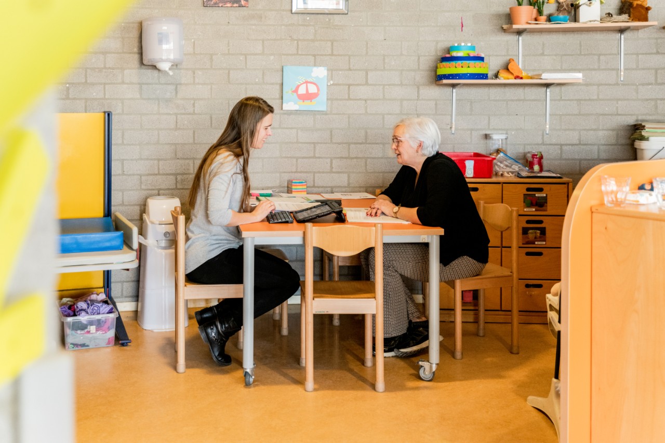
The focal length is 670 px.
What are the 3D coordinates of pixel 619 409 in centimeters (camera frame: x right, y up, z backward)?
(87, -57, -204)

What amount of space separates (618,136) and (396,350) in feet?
7.94

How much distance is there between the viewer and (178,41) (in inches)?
172

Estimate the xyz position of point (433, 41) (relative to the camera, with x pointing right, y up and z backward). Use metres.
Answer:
(0.70, 1.25, -4.67)

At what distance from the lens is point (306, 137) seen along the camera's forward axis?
471 centimetres

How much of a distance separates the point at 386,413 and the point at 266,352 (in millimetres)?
1034

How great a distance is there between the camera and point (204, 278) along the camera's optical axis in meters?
3.34

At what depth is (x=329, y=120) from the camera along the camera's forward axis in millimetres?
4707

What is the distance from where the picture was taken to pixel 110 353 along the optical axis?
12.2 ft

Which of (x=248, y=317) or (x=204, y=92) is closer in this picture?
(x=248, y=317)

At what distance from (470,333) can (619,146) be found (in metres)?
1.81

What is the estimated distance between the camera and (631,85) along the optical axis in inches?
185

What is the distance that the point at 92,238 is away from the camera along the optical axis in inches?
135

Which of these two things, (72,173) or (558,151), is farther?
(558,151)

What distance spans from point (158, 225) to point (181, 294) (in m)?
1.04

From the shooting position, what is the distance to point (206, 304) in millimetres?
4707

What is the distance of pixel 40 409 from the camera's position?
0.92 ft

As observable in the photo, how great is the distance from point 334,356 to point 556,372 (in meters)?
1.28

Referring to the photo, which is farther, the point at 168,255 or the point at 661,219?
the point at 168,255

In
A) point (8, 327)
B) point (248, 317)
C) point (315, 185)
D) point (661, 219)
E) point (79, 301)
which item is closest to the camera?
point (8, 327)

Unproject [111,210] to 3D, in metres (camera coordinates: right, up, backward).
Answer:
(-1.44, 0.07, -4.35)

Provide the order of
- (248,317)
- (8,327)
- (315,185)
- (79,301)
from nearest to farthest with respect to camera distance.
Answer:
(8,327) → (248,317) → (79,301) → (315,185)

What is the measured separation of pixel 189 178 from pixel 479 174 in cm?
197
